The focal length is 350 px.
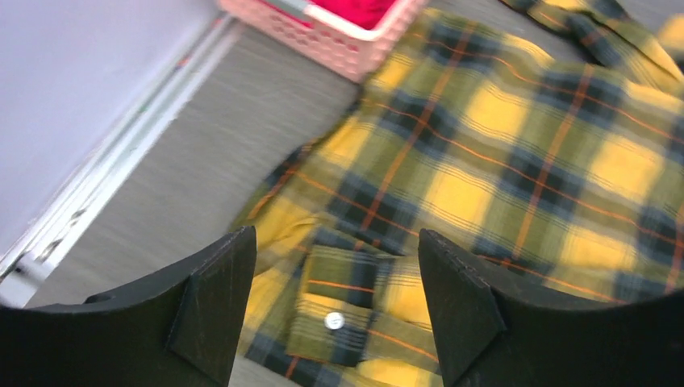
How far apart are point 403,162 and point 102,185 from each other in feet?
0.94

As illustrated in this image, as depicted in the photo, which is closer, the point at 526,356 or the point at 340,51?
the point at 526,356

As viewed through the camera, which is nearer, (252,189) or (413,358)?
(413,358)

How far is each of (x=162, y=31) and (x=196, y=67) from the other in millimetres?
59

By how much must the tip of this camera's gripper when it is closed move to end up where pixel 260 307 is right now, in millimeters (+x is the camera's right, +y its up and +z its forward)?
(-62, -72, 129)

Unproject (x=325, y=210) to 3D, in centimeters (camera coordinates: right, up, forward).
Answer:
(-1.4, -1.2, 30.6)

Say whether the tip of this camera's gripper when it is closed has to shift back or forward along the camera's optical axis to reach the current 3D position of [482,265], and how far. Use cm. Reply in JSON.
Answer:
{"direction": "back", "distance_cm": 4.8}

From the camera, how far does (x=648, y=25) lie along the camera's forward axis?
0.40 meters

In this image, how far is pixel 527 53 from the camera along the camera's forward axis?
36.0cm

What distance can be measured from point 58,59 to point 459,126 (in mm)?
368

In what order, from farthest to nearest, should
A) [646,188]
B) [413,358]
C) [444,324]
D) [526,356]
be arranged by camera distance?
[646,188], [413,358], [444,324], [526,356]

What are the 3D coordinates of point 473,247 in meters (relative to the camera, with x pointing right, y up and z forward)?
(0.118, -0.046, 0.310)

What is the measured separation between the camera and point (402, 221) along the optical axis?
12.35 inches

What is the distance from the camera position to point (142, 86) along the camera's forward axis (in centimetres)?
38.1

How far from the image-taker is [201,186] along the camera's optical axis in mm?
323

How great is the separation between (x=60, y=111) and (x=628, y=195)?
0.54m

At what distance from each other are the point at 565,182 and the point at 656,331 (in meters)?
0.34

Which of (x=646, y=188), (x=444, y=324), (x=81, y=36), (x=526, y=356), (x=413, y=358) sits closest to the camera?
(x=526, y=356)

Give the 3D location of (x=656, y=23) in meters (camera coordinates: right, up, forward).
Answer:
(0.366, 0.200, 0.402)

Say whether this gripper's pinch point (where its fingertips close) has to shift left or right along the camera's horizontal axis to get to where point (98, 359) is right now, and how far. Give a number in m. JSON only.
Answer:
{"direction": "left", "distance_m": 0.037}

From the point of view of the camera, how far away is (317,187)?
1.015 feet

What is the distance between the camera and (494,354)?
77mm

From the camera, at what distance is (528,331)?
6.3 centimetres

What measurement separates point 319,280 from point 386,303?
0.06 metres

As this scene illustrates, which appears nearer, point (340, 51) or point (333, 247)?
point (333, 247)

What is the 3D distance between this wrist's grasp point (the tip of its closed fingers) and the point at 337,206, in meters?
0.16

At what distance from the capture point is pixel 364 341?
0.880ft
